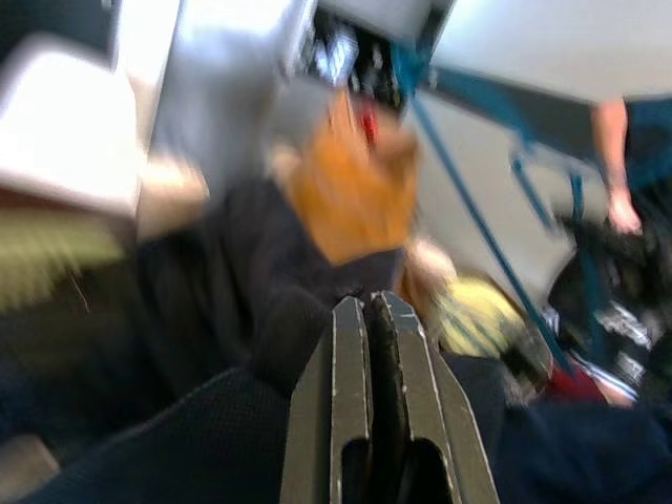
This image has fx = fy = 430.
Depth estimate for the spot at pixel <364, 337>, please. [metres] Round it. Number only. 0.08
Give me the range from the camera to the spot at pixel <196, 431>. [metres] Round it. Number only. 0.09
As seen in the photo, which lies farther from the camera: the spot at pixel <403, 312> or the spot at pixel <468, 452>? spot at pixel <403, 312>
